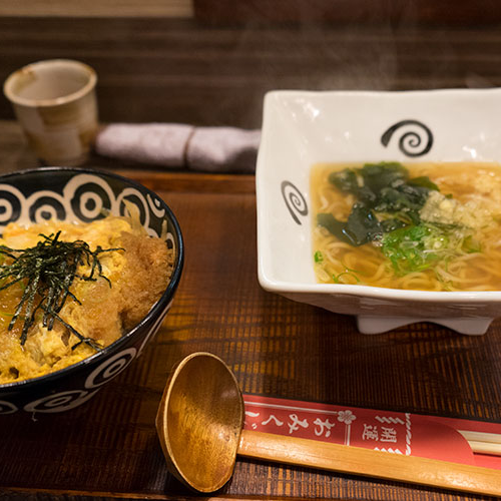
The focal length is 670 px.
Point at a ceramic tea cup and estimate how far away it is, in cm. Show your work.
Location: (56, 108)
Edge pixels: (40, 61), (74, 164)
Size in the image = √((74 − 40)² + (164 − 61)²) = 108 px
Physical size ≈ 8.3 cm
Distance = focal length × physical size ÷ size in the image = 670 × 8.3 ÷ 108 = 51.5 cm
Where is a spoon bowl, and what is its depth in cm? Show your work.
Location: (200, 422)
Edge pixels: (200, 491), (201, 352)
Size in the image = √((201 − 200)² + (491 − 352)²) = 139 px
Physical size ≈ 6.4 cm
Distance = focal length × physical size ÷ size in the image = 670 × 6.4 ÷ 139 = 30.8 cm
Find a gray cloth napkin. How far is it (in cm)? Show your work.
Location: (180, 145)
Edge pixels: (96, 139), (257, 151)
Size in the image = √((257 − 96)² + (151 − 139)²) = 161 px
Physical size ≈ 12.6 cm
Distance = focal length × physical size ÷ size in the image = 670 × 12.6 ÷ 161 = 52.4 cm
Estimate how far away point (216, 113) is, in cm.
58.6
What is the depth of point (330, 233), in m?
0.386
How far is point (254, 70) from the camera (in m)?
0.551
